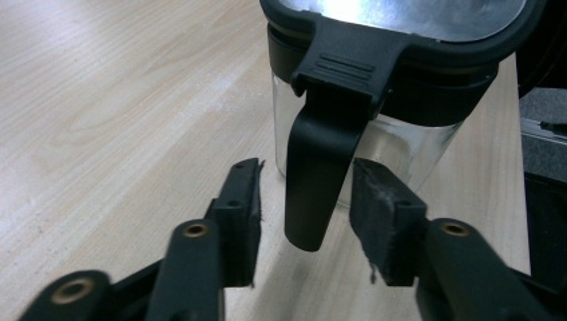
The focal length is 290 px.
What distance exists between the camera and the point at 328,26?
8.2 cm

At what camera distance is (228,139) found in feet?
0.592

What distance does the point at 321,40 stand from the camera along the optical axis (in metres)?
0.081

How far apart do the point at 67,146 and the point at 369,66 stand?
0.610 ft

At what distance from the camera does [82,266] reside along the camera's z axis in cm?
13.0

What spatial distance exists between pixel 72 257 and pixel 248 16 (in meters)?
0.254

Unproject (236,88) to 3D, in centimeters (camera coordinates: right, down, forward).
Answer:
(-3.5, -5.3, 21.3)

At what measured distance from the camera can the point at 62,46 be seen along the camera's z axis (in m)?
0.252

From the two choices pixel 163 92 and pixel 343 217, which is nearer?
pixel 343 217

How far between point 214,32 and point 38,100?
5.85 inches

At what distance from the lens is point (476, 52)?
73 mm

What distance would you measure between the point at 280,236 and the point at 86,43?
25.1 centimetres

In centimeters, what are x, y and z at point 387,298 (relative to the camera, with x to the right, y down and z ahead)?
(4.4, 5.9, 12.3)

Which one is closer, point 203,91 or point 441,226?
point 441,226

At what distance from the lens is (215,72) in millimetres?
226

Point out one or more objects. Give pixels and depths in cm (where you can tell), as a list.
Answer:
- lid latch (321, 167): 7.2 cm
- glass jar (401, 143)

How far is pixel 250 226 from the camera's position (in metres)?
0.078

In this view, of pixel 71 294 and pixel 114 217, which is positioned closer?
pixel 71 294
